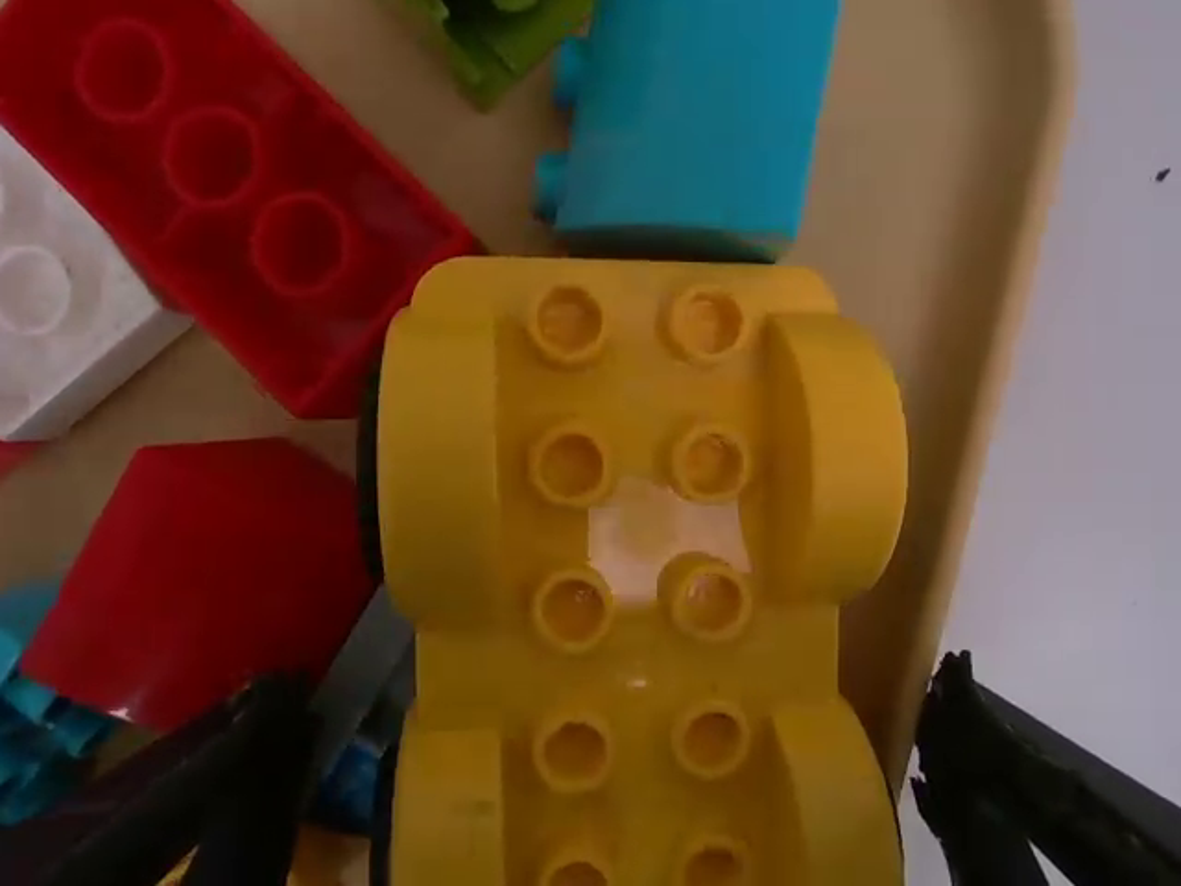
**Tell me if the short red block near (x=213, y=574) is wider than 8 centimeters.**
No

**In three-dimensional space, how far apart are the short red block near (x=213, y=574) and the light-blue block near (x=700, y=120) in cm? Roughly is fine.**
8 centimeters

